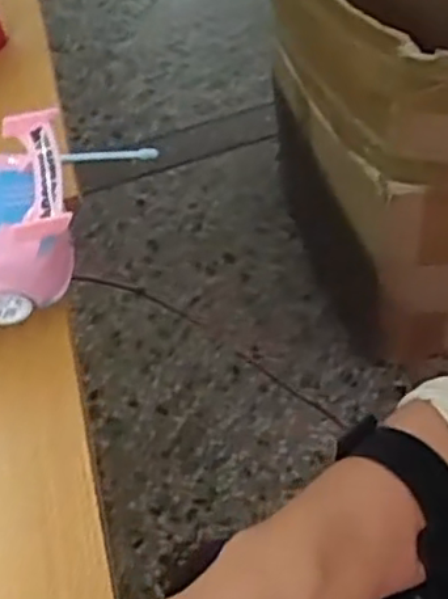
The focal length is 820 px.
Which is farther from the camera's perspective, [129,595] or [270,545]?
[129,595]

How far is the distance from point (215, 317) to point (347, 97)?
519 mm

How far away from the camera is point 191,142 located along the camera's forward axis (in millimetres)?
1521

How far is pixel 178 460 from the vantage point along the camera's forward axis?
1215 mm

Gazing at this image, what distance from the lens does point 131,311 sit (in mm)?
1351

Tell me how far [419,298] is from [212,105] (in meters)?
0.652

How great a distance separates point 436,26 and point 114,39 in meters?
0.716

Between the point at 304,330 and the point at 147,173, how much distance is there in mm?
419

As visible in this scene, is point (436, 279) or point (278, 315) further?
point (278, 315)

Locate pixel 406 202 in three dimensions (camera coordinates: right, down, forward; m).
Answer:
(0.212, -0.112, 0.939)

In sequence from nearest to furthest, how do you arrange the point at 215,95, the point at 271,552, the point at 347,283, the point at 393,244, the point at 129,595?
the point at 271,552 → the point at 393,244 → the point at 129,595 → the point at 347,283 → the point at 215,95

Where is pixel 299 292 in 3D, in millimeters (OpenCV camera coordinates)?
(121, -11, 1314)

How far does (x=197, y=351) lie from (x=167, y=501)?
0.237m

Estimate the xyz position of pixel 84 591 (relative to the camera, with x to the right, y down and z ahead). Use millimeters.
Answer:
(-62, 131, 386)

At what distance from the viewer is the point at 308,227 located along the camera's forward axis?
129.4cm

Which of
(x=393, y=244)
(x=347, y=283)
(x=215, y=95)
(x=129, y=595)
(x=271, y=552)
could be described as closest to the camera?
(x=271, y=552)

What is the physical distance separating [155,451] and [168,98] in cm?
68.2

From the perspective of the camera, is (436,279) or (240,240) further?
(240,240)

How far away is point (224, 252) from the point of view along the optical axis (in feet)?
4.527

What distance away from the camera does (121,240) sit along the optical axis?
1.426 metres

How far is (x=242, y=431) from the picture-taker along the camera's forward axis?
3.999 ft

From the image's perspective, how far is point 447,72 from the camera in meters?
0.782
